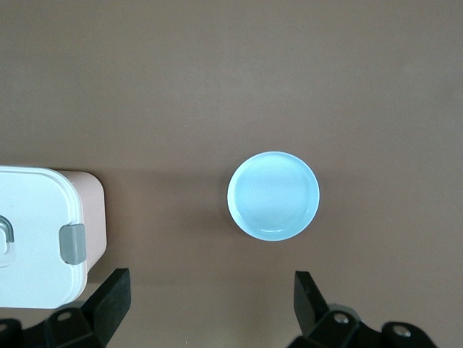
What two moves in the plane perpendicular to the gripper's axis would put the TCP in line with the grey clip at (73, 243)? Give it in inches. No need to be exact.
9 left, then 3 down
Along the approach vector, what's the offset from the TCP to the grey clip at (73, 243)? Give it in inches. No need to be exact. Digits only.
11
